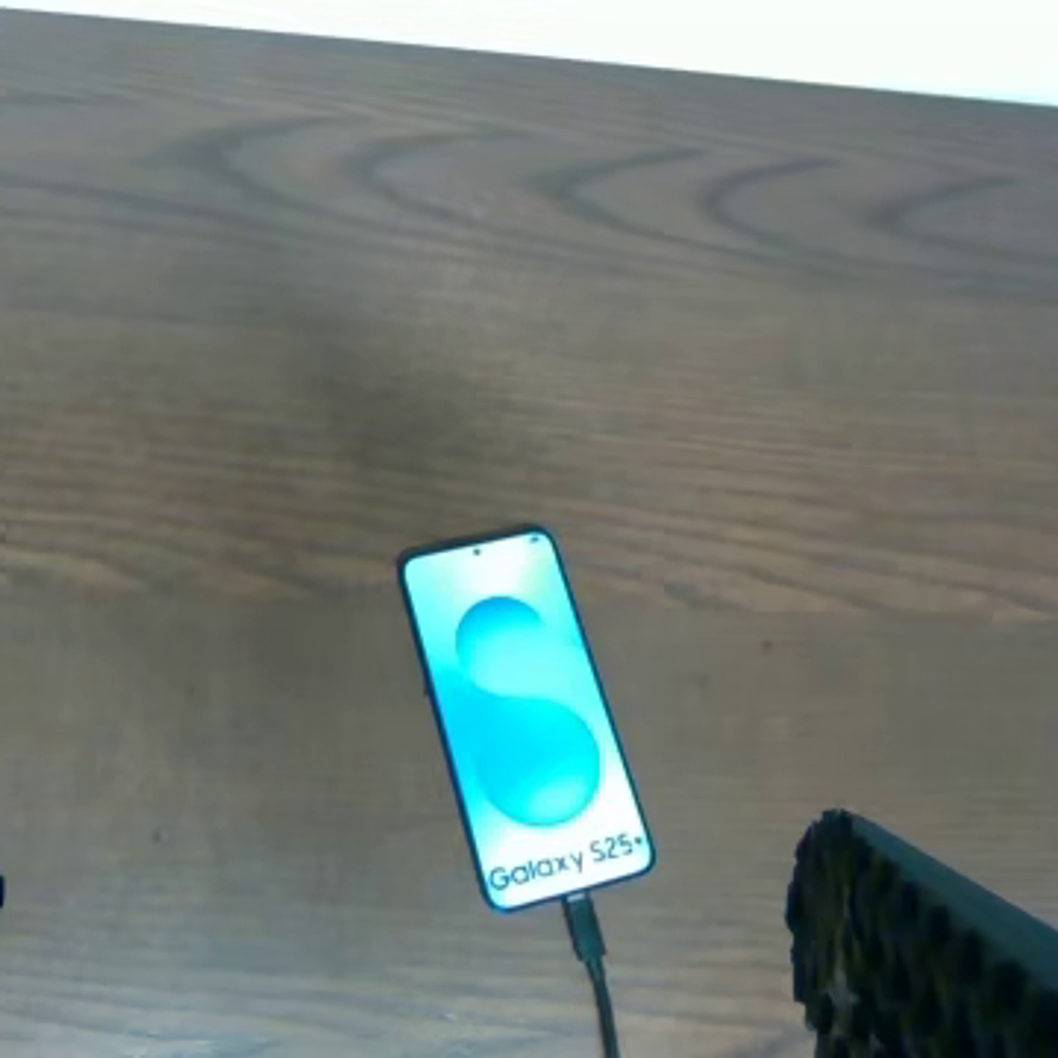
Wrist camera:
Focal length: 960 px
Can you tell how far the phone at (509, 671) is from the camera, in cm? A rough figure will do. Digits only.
43
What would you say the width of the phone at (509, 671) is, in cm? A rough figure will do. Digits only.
7
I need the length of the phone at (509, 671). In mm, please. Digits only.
159
